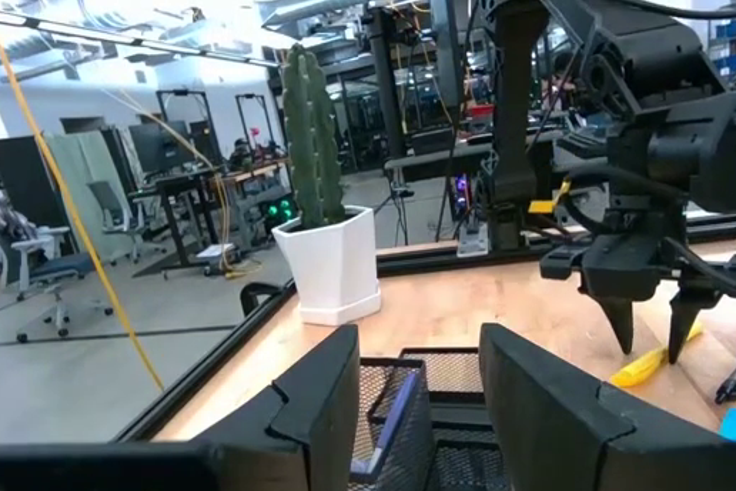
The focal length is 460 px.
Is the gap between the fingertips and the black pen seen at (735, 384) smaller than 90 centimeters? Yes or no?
Yes
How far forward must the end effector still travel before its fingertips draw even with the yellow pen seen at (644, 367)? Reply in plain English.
Along where the gripper points, the separation between its tips and the yellow pen seen at (644, 367) is 25.2 centimeters.
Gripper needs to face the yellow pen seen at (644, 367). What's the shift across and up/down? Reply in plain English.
Aligning the claw with the yellow pen seen at (644, 367) in the gripper frame takes 22.8 centimeters to the right and 17.3 centimeters down.
